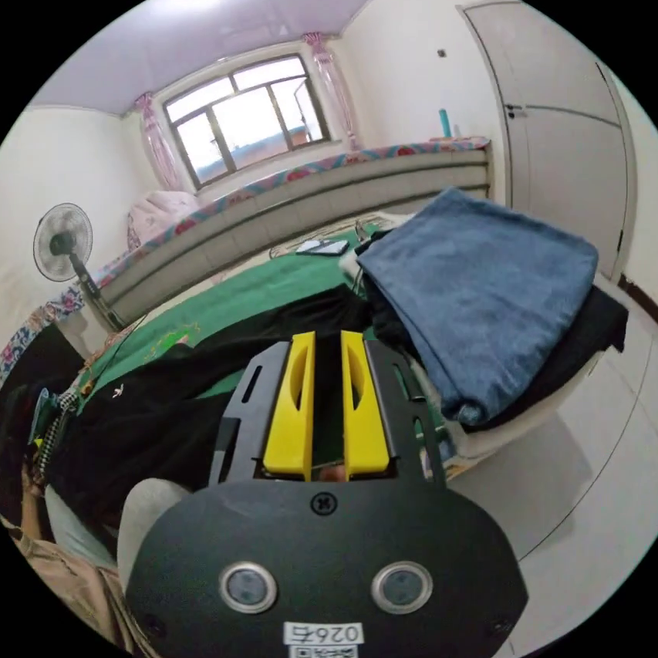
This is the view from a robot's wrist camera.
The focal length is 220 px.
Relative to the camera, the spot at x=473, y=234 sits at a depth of 33.3cm.
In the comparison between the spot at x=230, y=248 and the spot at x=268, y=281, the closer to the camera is the spot at x=268, y=281.
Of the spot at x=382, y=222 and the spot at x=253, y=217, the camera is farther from the spot at x=253, y=217.
